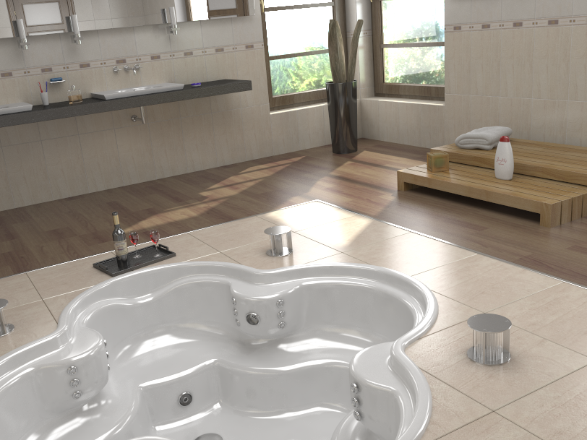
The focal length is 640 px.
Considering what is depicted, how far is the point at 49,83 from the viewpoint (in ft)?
16.3

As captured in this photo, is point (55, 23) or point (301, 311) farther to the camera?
point (55, 23)

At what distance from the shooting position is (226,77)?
19.1 feet

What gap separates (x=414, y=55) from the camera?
613cm

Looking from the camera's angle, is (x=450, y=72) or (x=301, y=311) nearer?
(x=301, y=311)

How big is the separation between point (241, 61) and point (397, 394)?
4.27 m

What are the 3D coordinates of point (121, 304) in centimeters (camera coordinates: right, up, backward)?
(-90, -44, -330)

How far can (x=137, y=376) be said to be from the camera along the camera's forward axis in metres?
3.16

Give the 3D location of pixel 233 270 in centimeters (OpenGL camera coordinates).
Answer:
(-32, -27, -337)

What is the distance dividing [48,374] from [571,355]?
2046 millimetres

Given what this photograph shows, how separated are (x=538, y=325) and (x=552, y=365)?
0.31 m

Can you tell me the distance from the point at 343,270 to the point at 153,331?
1.09 m

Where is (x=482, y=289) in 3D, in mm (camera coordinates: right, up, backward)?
(843, -311, -2893)

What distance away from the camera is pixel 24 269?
3653 mm

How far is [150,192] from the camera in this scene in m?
5.22

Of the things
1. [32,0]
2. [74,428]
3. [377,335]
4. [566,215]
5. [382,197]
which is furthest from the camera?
[32,0]

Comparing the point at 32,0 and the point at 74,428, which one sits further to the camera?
the point at 32,0

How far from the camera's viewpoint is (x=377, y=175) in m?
5.11

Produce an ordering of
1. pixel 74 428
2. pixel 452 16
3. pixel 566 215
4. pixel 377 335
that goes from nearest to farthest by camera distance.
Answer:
pixel 74 428 → pixel 377 335 → pixel 566 215 → pixel 452 16

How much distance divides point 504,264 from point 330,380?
1.02 m

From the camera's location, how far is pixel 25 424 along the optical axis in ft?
8.49

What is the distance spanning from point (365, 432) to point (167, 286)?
1424mm

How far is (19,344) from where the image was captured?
8.91 feet
